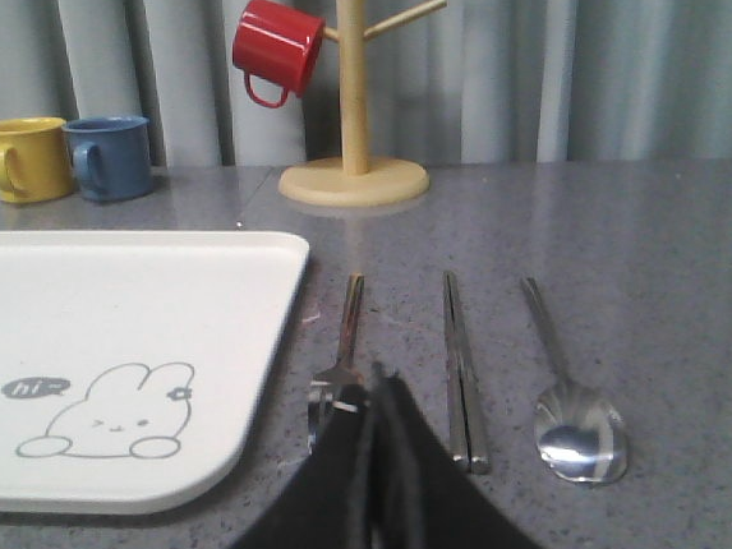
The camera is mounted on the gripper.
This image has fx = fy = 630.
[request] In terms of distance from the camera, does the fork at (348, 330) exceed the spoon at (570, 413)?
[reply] yes
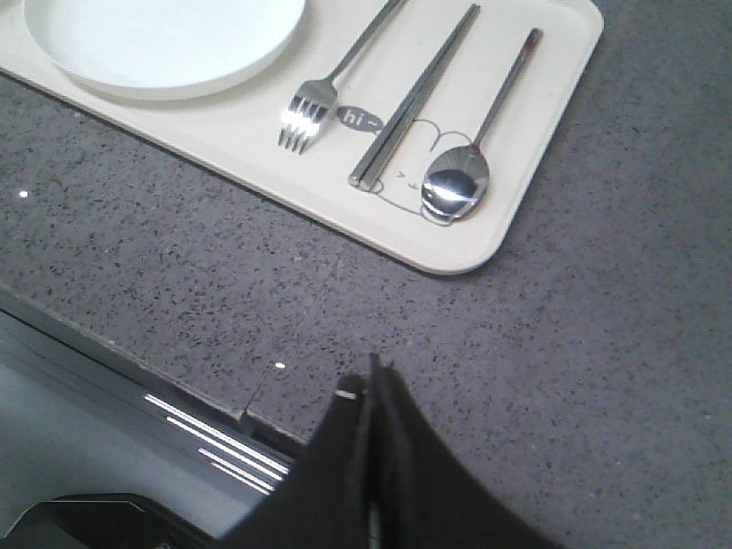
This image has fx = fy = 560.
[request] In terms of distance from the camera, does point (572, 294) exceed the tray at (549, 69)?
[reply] no
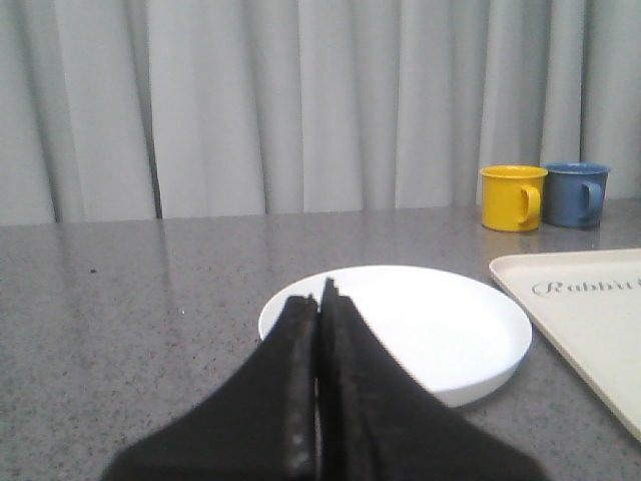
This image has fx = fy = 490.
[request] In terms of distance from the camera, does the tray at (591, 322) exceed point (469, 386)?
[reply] yes
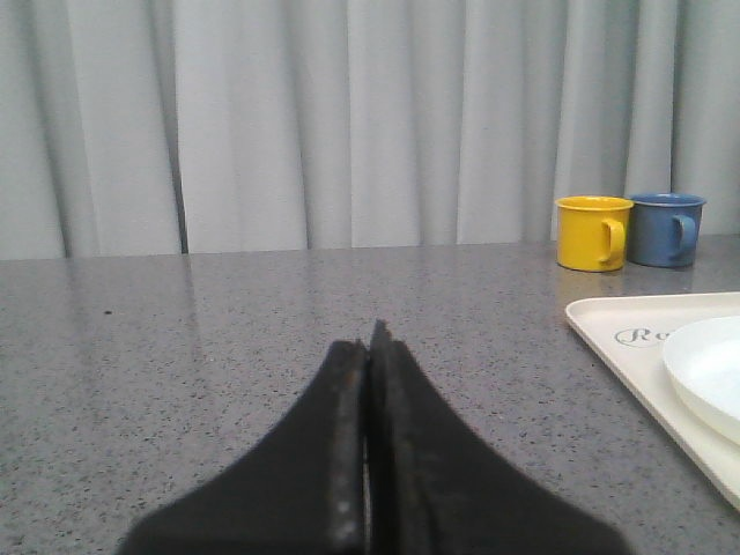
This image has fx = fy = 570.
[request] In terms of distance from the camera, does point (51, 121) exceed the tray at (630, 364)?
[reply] yes
